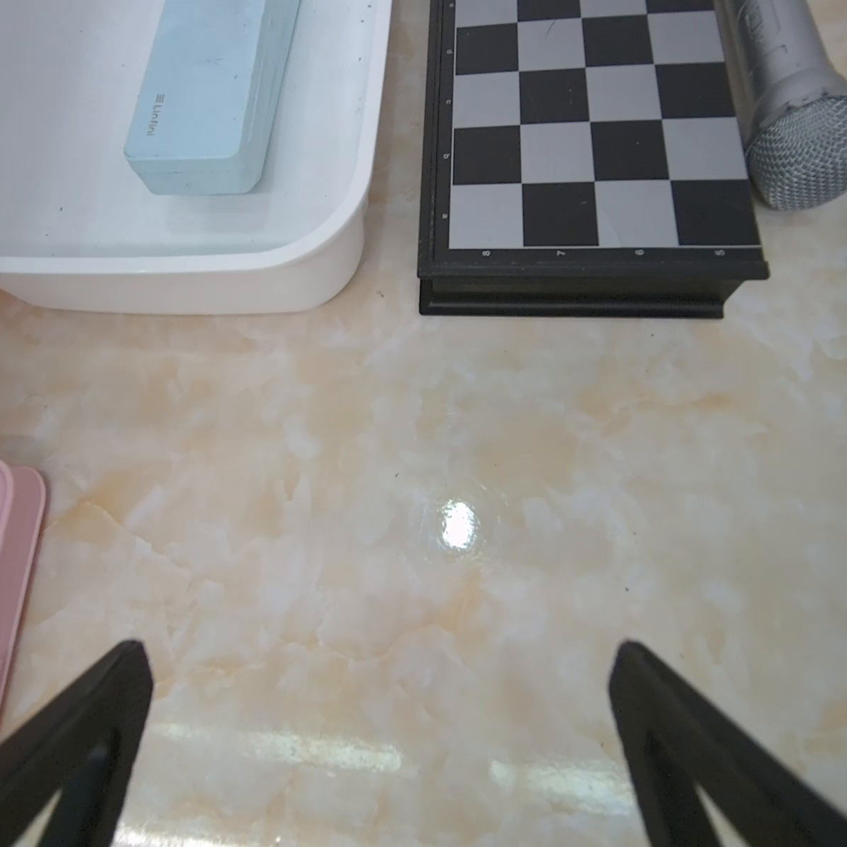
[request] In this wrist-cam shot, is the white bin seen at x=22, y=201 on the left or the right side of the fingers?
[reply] left
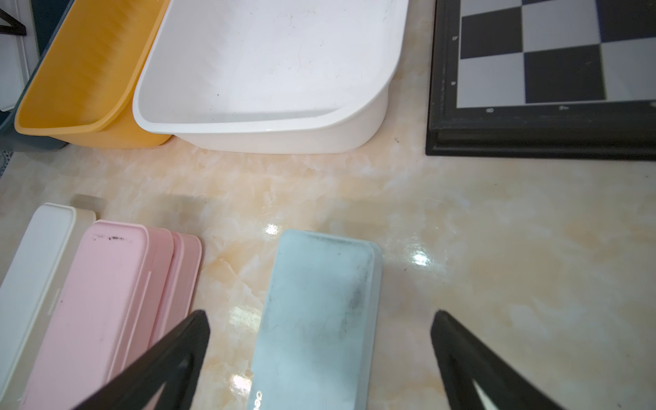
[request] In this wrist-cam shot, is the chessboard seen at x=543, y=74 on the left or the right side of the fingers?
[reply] right
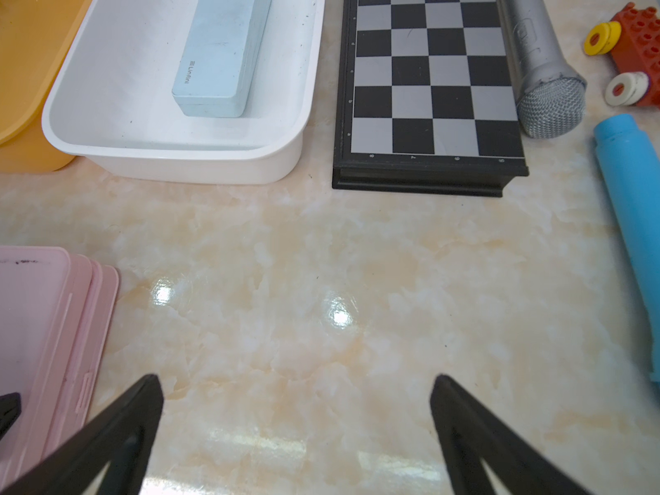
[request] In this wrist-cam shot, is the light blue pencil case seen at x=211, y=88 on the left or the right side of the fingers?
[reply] left
